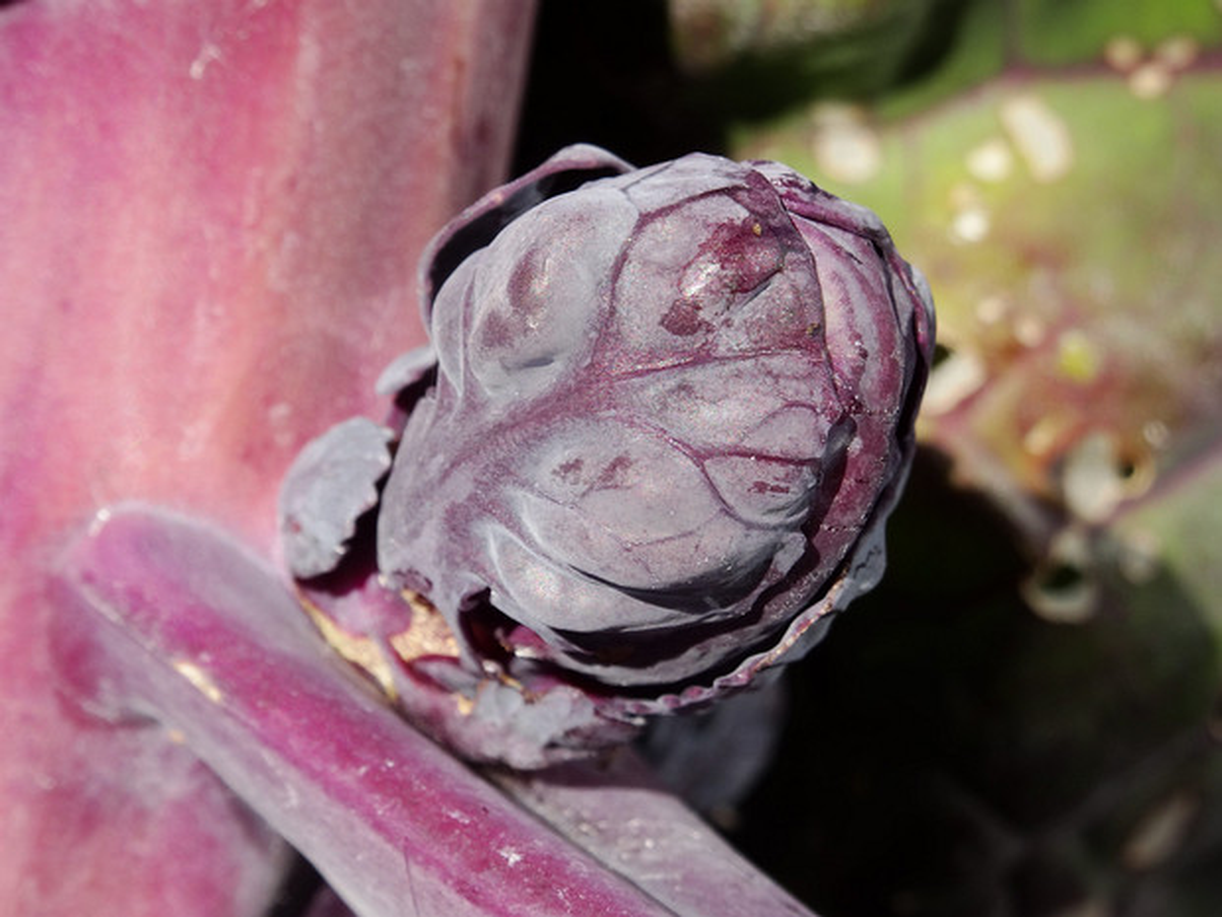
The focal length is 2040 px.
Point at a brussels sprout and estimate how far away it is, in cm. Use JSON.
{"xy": [631, 448], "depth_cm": 10.8}
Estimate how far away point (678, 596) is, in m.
0.111
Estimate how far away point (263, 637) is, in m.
0.126
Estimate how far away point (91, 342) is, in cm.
13.3
